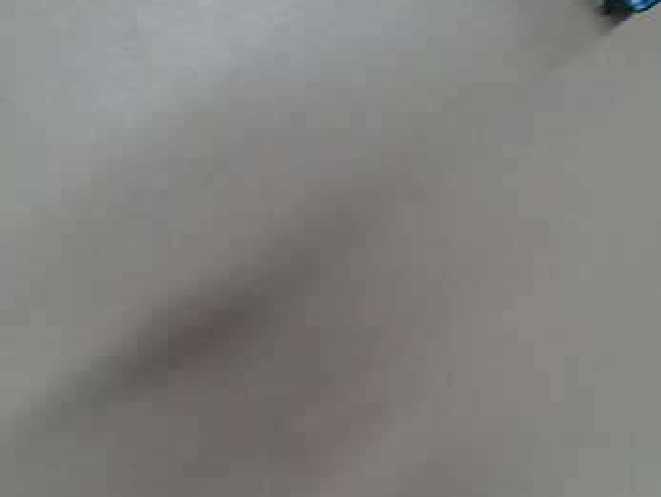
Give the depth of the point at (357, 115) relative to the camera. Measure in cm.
Approximately 30.7 centimetres.
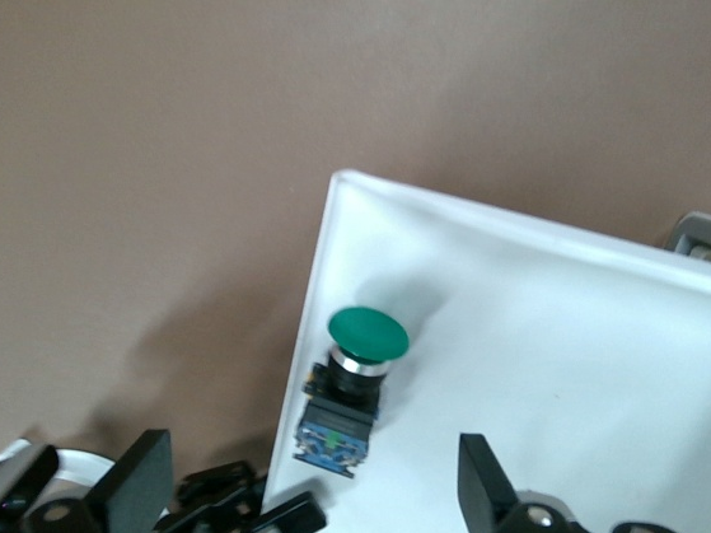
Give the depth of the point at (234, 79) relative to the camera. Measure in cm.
Approximately 29.5 centimetres.
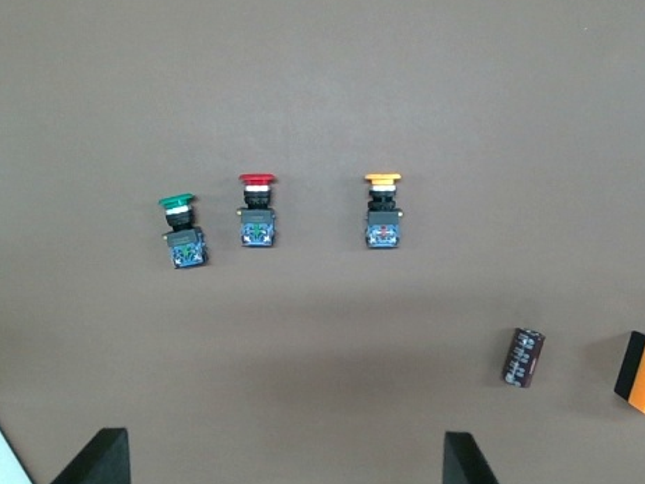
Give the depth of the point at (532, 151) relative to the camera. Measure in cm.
Approximately 59.6 centimetres.
